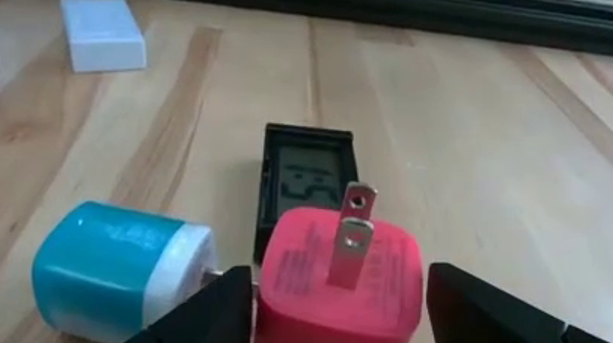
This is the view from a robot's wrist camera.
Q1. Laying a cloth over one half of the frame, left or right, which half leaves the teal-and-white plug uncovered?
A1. right

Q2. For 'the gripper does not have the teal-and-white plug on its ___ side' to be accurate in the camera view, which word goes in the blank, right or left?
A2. right

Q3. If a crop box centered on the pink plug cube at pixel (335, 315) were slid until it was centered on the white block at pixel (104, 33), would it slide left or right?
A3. left

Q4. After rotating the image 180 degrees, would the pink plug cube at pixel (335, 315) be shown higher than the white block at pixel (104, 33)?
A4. yes

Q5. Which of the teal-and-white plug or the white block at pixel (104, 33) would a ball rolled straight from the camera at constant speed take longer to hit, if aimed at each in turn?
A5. the white block

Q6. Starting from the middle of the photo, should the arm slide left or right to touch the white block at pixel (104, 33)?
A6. left

